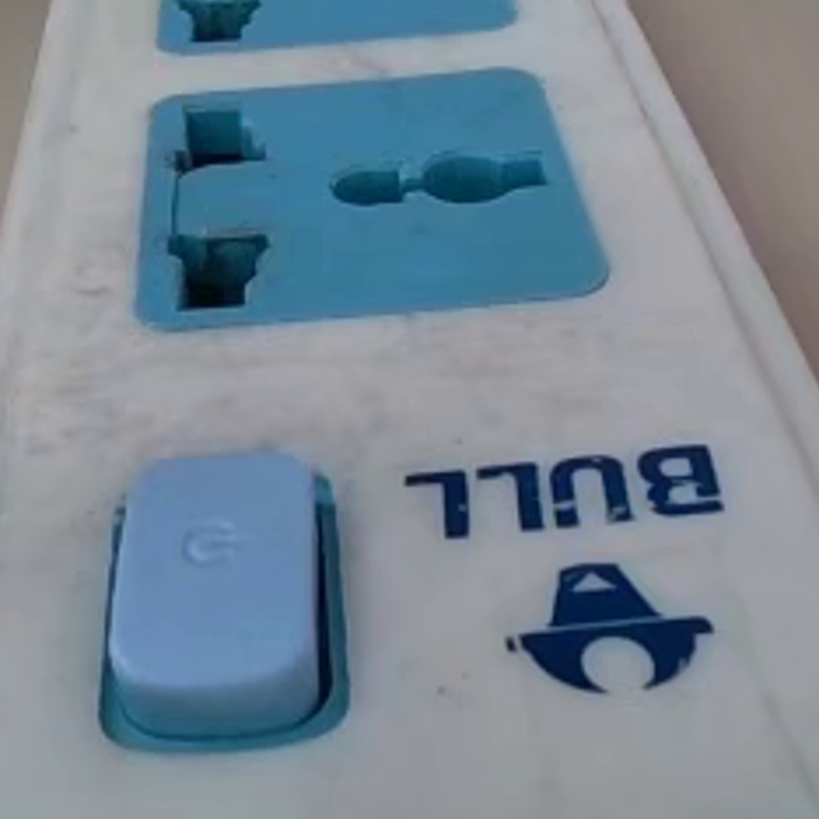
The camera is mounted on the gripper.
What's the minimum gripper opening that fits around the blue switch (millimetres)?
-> 10 millimetres
